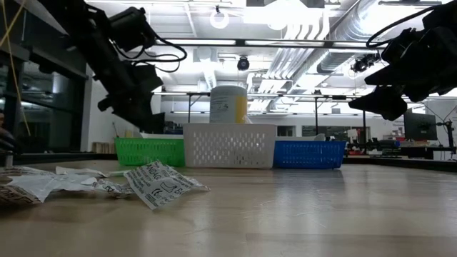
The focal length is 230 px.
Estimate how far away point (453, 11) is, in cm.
36.6
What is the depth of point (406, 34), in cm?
37.5
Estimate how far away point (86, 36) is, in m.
0.410
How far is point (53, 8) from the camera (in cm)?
40.0
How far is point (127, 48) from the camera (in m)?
0.450
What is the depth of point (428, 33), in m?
0.310
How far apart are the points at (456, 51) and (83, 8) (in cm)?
56.1
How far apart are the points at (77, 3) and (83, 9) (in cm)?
1.4
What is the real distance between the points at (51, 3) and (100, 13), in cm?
7.9
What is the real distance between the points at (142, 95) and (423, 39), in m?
0.438
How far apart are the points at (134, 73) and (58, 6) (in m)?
0.157
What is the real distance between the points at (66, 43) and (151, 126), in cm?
20.7
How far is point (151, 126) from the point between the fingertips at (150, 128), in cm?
2.0
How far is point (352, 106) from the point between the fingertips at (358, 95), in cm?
3.5
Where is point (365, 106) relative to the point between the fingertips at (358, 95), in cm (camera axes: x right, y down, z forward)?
2.9, 1.6, 2.8
